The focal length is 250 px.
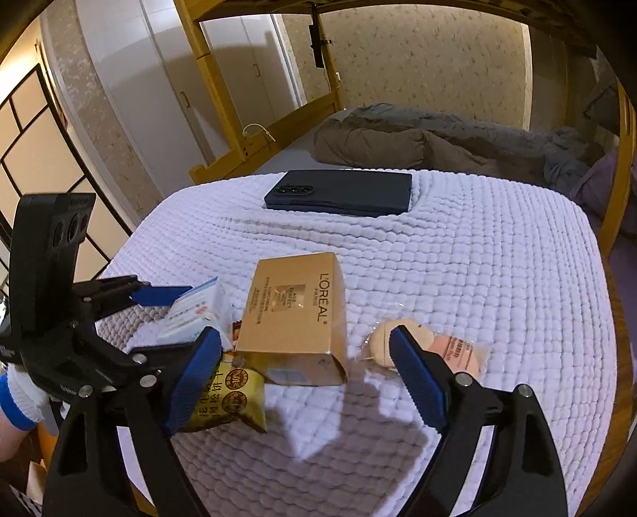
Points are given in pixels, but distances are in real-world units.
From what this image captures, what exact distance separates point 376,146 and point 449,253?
3.005 feet

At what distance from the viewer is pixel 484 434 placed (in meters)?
0.089

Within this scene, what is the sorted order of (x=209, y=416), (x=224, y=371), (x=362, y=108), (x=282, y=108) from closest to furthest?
1. (x=209, y=416)
2. (x=224, y=371)
3. (x=362, y=108)
4. (x=282, y=108)

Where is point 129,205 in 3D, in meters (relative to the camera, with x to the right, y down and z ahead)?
(-1.027, -0.360, 1.118)

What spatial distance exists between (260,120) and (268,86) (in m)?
0.346

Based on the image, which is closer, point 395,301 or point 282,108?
point 395,301

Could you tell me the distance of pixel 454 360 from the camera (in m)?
0.110

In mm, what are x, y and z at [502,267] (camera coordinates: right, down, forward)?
(162, -1, 155)

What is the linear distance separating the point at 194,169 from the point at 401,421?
1.177 m

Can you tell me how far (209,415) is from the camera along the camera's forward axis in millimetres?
103

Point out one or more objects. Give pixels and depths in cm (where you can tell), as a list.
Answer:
- white-and-blue cuffed sleeve (16,402)
- grey-brown duvet (398,143): 85.4 cm
- bed (498,278): 15.0 cm
- yellow snack wrapper (231,398): 10.9 cm
- dark phone (342,193): 23.8 cm

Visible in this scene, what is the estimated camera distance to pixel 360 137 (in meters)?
0.979

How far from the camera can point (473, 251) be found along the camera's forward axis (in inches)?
6.78

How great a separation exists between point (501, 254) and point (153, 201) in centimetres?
159.4

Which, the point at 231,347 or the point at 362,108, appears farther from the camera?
the point at 362,108

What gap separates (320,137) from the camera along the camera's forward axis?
113.4 cm

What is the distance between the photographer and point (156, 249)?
0.970 ft

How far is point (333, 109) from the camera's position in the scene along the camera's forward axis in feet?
5.729
